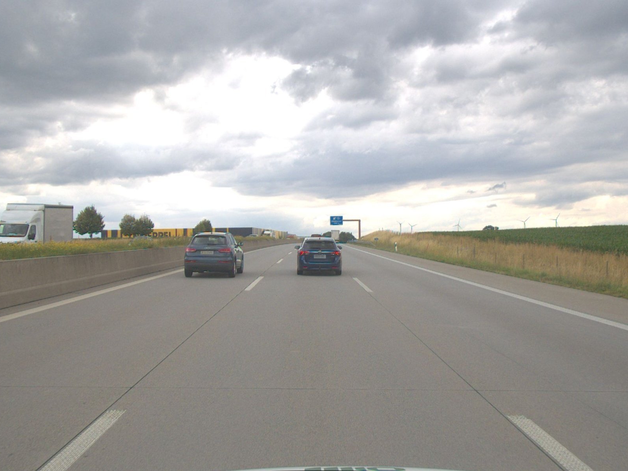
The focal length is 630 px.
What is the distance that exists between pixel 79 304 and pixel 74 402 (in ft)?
28.1

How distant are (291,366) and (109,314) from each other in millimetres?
5806

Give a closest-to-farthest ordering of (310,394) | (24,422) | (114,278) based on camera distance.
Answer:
(24,422), (310,394), (114,278)

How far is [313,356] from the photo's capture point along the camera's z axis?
8.05 metres

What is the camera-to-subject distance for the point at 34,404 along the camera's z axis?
5.71m

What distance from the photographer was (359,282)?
69.0ft

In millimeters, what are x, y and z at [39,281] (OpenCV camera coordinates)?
(-6315, 1018, 14674)

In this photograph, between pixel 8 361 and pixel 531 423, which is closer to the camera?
pixel 531 423

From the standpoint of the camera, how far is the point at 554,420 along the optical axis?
5.32m

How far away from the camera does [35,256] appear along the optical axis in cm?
1684

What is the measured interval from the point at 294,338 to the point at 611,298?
1035 centimetres

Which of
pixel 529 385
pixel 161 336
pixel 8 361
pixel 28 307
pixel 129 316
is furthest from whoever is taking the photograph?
pixel 28 307

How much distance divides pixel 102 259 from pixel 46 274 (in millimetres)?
4245

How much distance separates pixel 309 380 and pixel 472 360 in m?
2.28

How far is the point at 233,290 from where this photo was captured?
17449mm

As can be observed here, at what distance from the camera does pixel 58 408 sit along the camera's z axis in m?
5.60

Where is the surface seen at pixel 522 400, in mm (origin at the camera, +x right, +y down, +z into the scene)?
(1966, 1479, 5950)

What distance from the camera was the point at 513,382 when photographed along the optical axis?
22.1 feet

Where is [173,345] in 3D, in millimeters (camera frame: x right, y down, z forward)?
(-1947, 1455, 8806)

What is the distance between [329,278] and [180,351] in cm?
1464

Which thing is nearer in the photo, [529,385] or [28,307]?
[529,385]

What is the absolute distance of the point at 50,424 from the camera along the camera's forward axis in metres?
5.16
